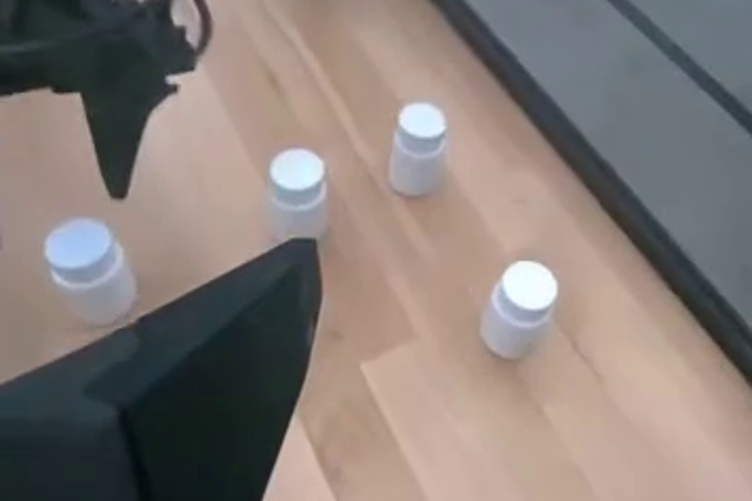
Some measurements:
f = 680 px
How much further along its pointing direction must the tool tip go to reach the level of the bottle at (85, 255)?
256 mm
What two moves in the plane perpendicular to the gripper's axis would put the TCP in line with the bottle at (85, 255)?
236 mm left and 135 mm down
